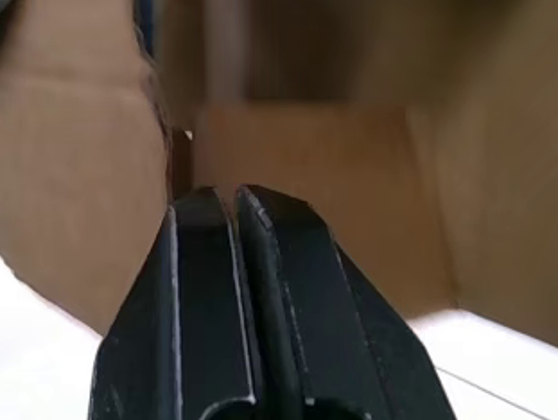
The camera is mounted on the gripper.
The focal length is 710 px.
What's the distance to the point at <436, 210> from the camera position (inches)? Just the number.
4.9
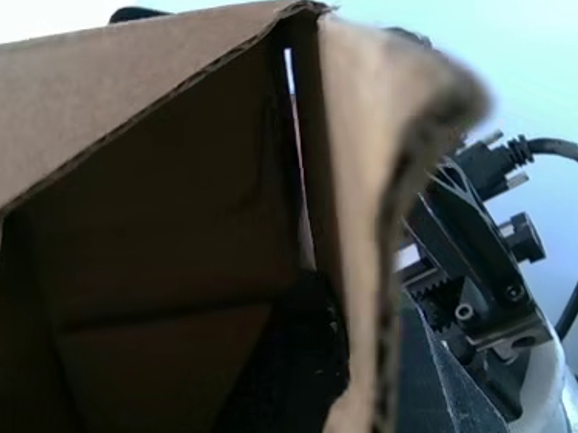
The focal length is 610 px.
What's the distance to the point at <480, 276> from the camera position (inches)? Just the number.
7.0
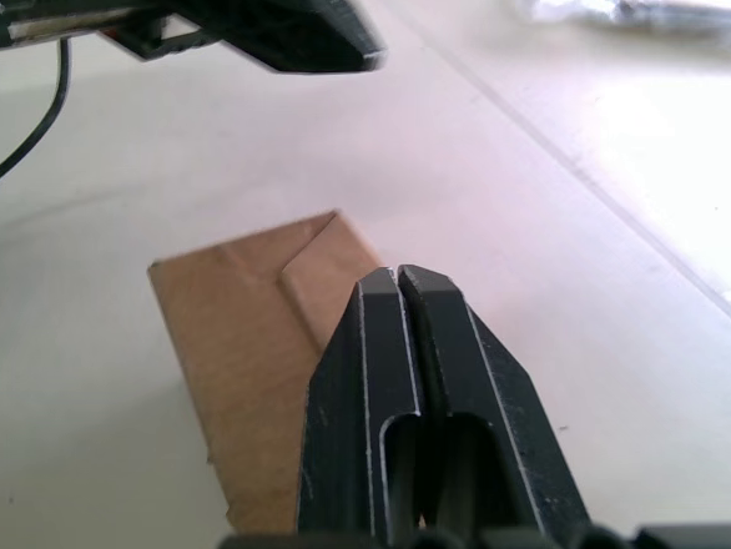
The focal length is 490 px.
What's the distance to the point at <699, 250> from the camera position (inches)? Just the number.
9.4
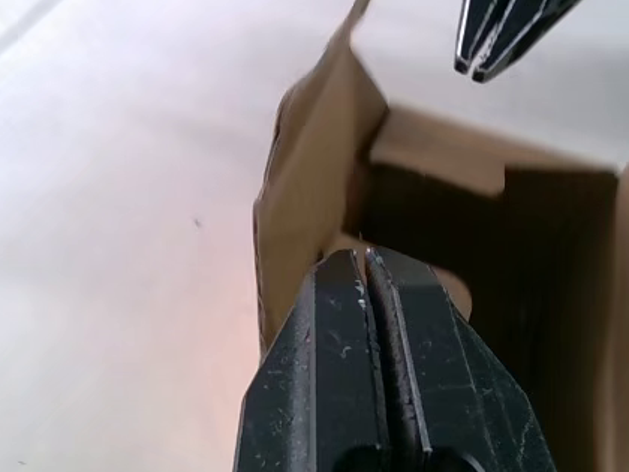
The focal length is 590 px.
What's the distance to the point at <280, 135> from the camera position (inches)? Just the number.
4.0
